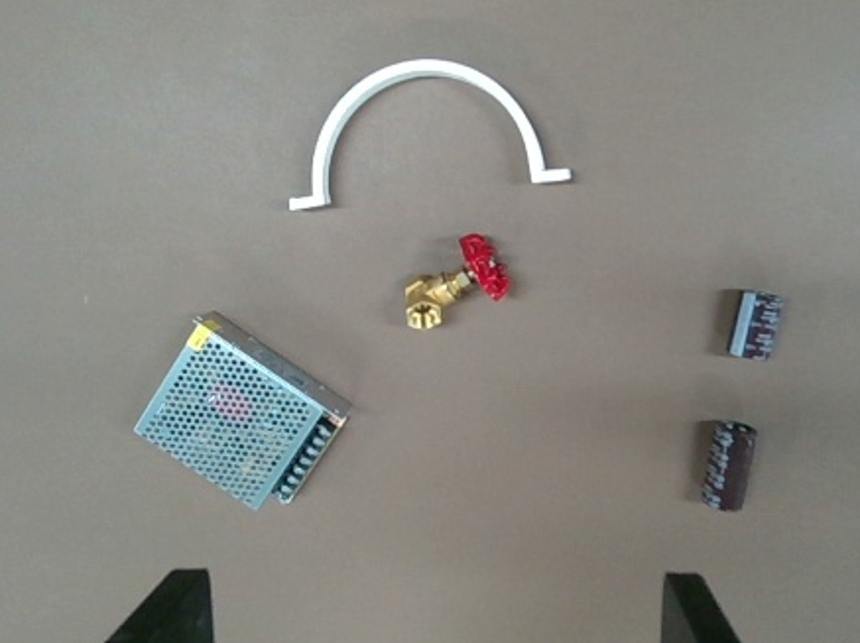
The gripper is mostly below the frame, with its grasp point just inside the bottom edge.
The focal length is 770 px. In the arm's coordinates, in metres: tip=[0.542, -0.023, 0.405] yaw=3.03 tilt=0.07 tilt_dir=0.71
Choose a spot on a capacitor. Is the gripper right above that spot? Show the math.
Capacitor: pixel (729, 457)
Where the gripper would land: (496, 333)
Gap right in the picture: about 0.169 m
Gap up in the picture: about -0.091 m
Picture right, in the arm's axes = (cos(yaw), sin(yaw)) = (cos(3.03), sin(3.03)) = (-0.994, 0.111)
Picture up, in the arm's axes = (-sin(yaw), cos(yaw)) = (-0.111, -0.994)
Move = gap right * picture right + gap up * picture up = 0.169 * (-0.994, 0.111) + (-0.091) * (-0.111, -0.994) = (-0.158, 0.109) m
Goal = tip + move = (0.542, -0.023) + (-0.158, 0.109) = (0.384, 0.086) m
Distance to move = sqrt((-0.158)^2 + 0.109^2) = 0.192 m
Lined up (within 0.02 m)? 0.192 >= 0.02, so no
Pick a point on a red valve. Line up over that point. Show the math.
Red valve: pixel (489, 274)
Where the gripper would land: (496, 333)
Gap right in the picture: about -0.003 m
Gap up in the picture: about 0.048 m
Picture right, in the arm's axes = (cos(yaw), sin(yaw)) = (cos(3.03), sin(3.03)) = (-0.994, 0.111)
Picture up, in the arm's axes = (-sin(yaw), cos(yaw)) = (-0.111, -0.994)
Move = gap right * picture right + gap up * picture up = -0.003 * (-0.994, 0.111) + 0.048 * (-0.111, -0.994) = (-0.002, -0.048) m
Goal = tip + move = (0.542, -0.023) + (-0.002, -0.048) = (0.540, -0.071) m
Distance to move = sqrt((-0.002)^2 + (-0.048)^2) = 0.048 m
Lined up before moving (within 0.02 m)? 0.048 >= 0.02, so no
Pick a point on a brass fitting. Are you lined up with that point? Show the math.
Brass fitting: pixel (428, 293)
Where the gripper would land: (496, 333)
Gap right in the picture: about -0.048 m
Gap up in the picture: about 0.034 m
Picture right, in the arm's axes = (cos(yaw), sin(yaw)) = (cos(3.03), sin(3.03)) = (-0.994, 0.111)
Picture up, in the arm's axes = (-sin(yaw), cos(yaw)) = (-0.111, -0.994)
Move = gap right * picture right + gap up * picture up = -0.048 * (-0.994, 0.111) + 0.034 * (-0.111, -0.994) = (0.044, -0.039) m
Goal = tip + move = (0.542, -0.023) + (0.044, -0.039) = (0.586, -0.062) m
Distance to move = sqrt(0.044^2 + (-0.039)^2) = 0.059 m
Lined up (within 0.02 m)? 0.059 >= 0.02, so no
